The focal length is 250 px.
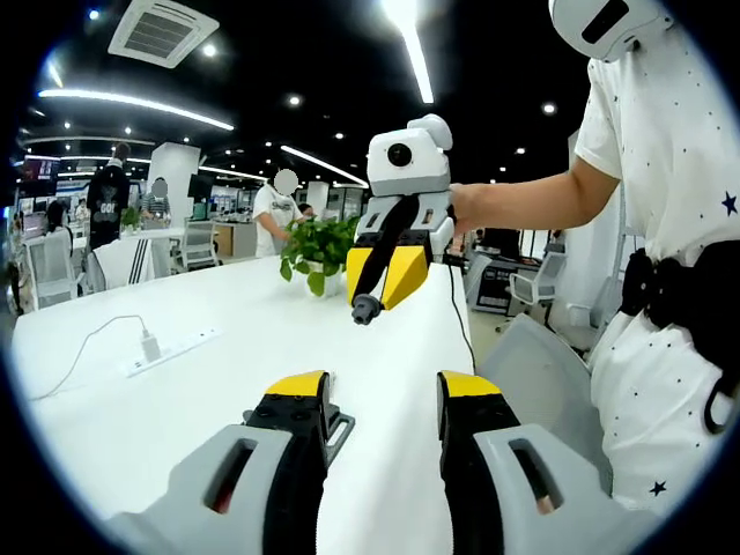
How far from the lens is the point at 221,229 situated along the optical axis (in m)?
4.194

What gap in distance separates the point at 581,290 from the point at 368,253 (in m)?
2.480

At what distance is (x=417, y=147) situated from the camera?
206mm

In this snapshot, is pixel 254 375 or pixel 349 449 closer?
pixel 349 449

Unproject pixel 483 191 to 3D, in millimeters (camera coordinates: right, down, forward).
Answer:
(135, -101, 284)

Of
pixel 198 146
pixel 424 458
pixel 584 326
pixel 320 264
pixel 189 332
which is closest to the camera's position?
pixel 424 458

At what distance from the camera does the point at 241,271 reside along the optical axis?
107.8 cm

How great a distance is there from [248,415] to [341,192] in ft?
18.873

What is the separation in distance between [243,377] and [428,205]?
0.423m

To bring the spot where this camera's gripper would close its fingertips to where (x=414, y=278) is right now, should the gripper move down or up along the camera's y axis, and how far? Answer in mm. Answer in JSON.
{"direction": "up", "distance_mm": 53}

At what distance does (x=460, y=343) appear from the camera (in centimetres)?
62.1

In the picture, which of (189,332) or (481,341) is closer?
(189,332)

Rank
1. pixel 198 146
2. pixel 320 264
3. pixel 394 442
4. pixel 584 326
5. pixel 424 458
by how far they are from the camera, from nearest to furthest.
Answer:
pixel 424 458
pixel 394 442
pixel 320 264
pixel 584 326
pixel 198 146

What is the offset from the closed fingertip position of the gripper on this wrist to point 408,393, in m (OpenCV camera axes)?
(0.051, 0.169, 0.290)

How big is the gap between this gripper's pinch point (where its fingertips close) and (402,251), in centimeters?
9.7

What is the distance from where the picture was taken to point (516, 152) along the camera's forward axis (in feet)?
12.699

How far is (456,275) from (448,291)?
41.4cm

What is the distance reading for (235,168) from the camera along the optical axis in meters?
5.278

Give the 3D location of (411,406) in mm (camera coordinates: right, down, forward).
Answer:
(55, 235, 370)

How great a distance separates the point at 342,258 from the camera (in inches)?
32.67

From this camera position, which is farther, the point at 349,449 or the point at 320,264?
the point at 320,264

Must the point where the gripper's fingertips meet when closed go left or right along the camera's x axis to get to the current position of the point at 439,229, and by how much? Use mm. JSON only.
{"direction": "right", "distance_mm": 46}

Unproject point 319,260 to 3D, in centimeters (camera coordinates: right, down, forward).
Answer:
(-20.3, -3.1, 81.9)

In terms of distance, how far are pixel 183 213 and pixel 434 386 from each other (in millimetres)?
6165

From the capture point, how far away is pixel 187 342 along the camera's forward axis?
41.5cm

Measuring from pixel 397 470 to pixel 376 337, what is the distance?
398 mm

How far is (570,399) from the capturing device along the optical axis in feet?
0.692
